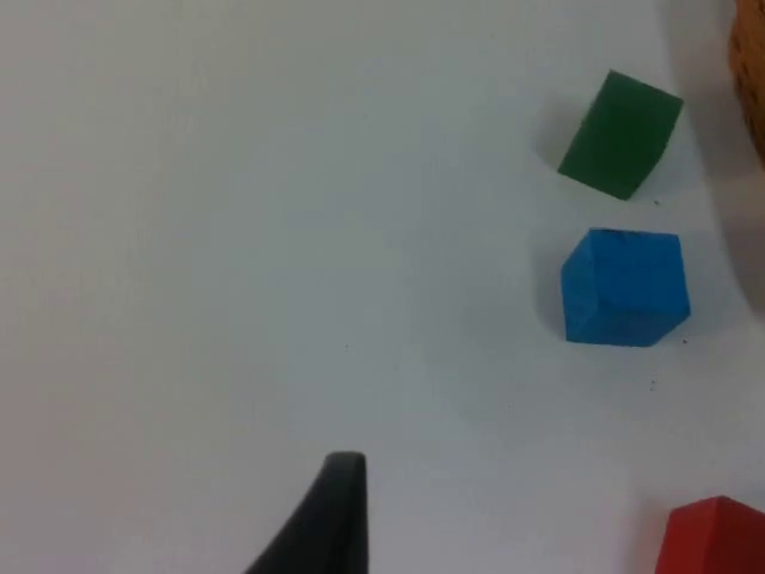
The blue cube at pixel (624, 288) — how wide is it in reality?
6.9 cm
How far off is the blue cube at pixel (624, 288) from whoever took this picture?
39.1 cm
